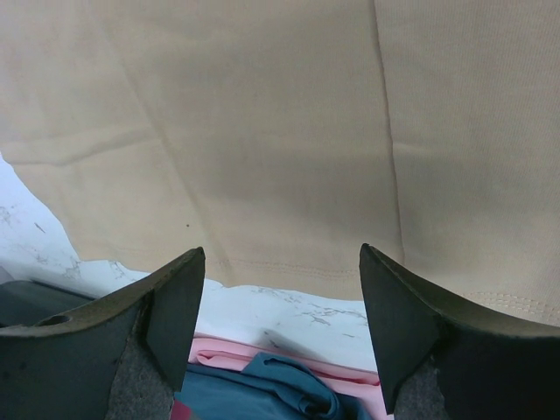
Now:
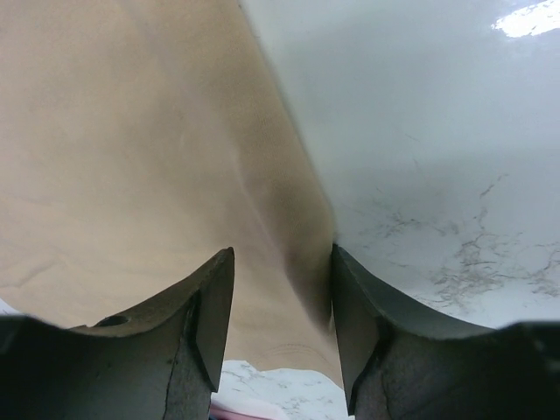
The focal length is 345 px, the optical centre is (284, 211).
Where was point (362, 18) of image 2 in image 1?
out of view
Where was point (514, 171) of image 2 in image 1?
out of view
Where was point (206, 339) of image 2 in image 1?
on the gripper
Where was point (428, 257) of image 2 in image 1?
out of view
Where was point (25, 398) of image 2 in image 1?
on the gripper
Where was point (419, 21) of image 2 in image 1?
out of view
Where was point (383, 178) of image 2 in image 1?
out of view
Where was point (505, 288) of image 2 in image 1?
out of view
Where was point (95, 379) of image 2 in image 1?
on the gripper
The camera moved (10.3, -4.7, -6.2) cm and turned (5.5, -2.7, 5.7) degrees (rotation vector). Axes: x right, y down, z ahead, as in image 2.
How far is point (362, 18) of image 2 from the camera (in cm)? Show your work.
Same point in image 1: out of view, so can't triangulate
Depth ≈ 9.4 cm
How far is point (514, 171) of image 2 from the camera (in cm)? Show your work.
Same point in image 1: out of view, so can't triangulate
Depth ≈ 10.5 cm
